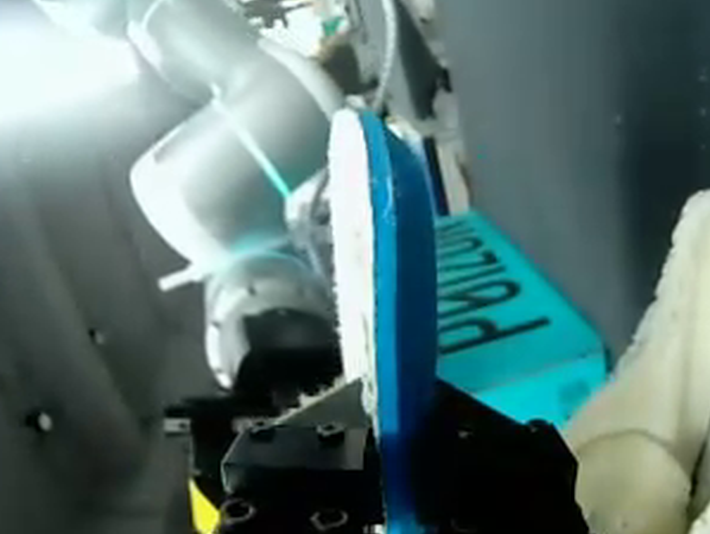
what's the real distance pixel (307, 112) to pixel (39, 385)
Use meters. Answer in JSON.
=> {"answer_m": 3.2}
Based on this photo, what's the distance between pixel (36, 283) and pixel (518, 162)? Use meters. Answer in JSON.
=> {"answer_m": 3.3}
Which is nearer to us in this shot, pixel (39, 385) or pixel (611, 371)? Answer in JSON.
=> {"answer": "pixel (611, 371)"}
Find the real distance, not the image one, between pixel (611, 371) and pixel (43, 70). Use meters. Answer in JSON.
=> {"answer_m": 3.7}
